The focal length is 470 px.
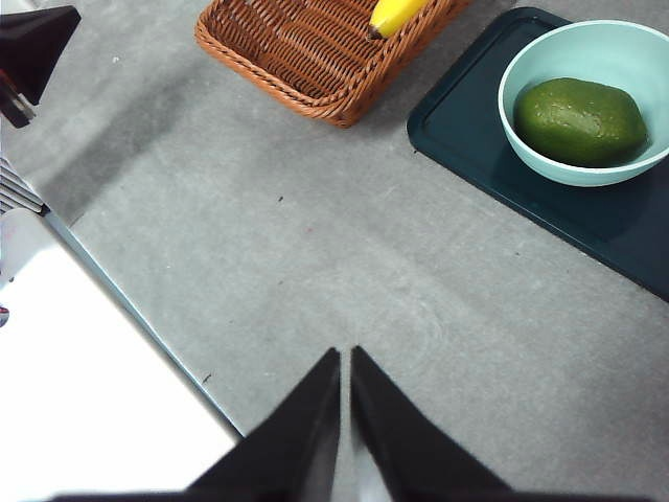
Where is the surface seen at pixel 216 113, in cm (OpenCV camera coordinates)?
(-12.5, -13.6, 47.1)

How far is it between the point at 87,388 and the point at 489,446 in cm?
31.6

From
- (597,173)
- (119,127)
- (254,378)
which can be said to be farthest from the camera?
(119,127)

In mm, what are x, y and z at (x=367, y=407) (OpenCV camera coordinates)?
(5, 30, 90)

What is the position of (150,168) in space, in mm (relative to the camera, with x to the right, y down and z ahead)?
(-190, -79, 465)

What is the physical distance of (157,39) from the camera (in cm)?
53.8

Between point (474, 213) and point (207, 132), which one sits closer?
point (474, 213)

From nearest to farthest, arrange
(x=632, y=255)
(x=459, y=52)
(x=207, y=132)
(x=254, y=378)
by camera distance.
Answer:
(x=632, y=255), (x=254, y=378), (x=459, y=52), (x=207, y=132)

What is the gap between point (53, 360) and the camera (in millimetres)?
408

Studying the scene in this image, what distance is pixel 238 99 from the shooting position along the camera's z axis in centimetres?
47.0

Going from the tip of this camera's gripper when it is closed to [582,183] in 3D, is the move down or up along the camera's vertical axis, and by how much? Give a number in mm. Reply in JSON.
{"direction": "up", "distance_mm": 74}

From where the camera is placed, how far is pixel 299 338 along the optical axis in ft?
1.18

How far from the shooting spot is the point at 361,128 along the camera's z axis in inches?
16.48

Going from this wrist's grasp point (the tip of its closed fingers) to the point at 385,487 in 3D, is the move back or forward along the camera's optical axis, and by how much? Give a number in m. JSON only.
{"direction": "back", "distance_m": 0.047}

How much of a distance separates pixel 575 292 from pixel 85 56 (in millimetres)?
581

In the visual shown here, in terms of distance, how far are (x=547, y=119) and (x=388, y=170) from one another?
127 mm

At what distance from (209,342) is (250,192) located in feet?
0.44

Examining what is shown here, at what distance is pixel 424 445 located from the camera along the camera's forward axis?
77 mm

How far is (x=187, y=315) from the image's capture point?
1.288ft

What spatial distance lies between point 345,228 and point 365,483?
11.48 inches

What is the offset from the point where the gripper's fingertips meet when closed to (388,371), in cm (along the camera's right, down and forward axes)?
(3.1, 5.7, 20.9)

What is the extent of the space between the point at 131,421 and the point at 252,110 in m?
0.29

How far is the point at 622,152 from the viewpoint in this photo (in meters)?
0.31

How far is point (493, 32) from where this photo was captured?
414mm

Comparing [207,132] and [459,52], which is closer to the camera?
[459,52]

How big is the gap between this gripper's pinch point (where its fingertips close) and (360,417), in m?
0.03

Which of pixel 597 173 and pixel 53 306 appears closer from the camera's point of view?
pixel 597 173
